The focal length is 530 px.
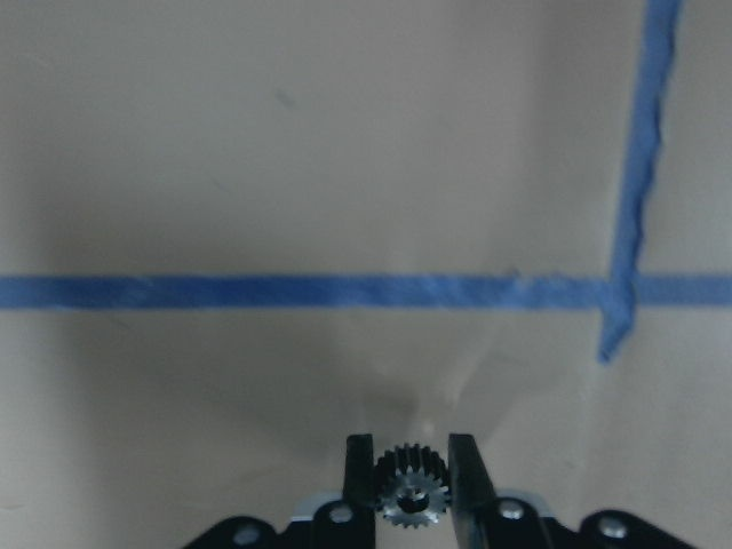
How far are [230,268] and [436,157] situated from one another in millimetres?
65

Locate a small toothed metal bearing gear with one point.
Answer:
(413,492)

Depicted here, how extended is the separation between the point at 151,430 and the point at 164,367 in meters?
0.02

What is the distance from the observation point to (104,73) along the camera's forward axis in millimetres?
133

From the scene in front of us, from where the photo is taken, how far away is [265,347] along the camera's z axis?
0.16 m

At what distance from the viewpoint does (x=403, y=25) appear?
0.13 meters

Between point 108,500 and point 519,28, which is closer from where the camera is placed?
point 519,28

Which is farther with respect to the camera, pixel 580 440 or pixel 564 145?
pixel 580 440

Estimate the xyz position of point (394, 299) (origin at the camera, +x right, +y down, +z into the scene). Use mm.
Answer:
(7, 7, 154)

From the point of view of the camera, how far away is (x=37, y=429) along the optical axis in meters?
0.17

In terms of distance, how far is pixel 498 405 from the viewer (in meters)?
0.17

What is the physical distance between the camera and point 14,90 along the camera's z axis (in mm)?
134

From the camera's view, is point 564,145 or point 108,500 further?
point 108,500

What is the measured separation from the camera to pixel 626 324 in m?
0.16

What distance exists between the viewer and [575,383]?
16.4 cm

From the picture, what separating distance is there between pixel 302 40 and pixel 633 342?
12.7 centimetres

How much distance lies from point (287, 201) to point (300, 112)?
24 millimetres

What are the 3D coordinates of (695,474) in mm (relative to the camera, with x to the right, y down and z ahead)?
(109, 66, 176)
